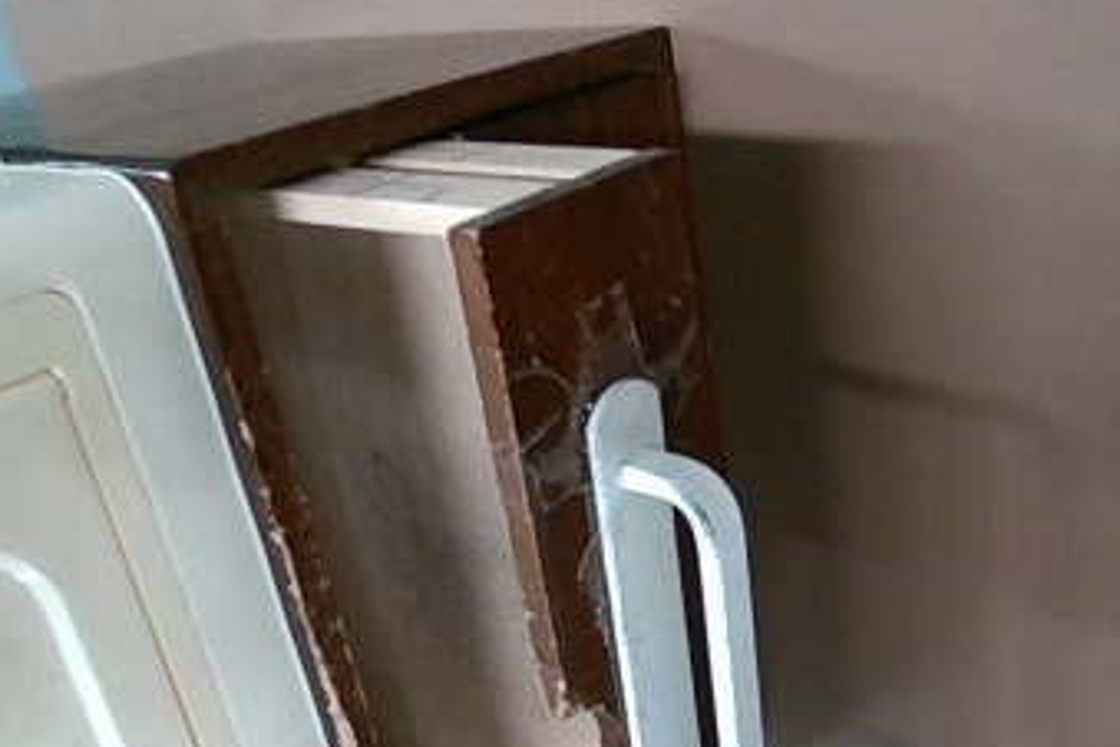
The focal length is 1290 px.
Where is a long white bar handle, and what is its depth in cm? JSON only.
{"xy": [639, 484], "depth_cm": 34.8}
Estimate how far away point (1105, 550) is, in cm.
45.7
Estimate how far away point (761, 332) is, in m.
0.509
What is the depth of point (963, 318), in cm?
45.0
